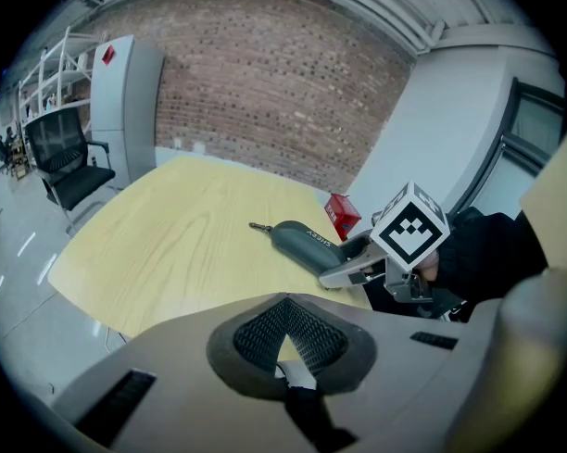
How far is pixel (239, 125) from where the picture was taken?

1.28 m.

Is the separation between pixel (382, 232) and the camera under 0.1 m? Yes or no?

No.

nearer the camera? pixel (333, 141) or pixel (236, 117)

Pixel (236, 117).

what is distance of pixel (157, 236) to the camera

0.20 m.

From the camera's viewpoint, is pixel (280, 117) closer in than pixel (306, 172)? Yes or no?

Yes.

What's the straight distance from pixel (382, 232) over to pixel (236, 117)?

1.70 m.

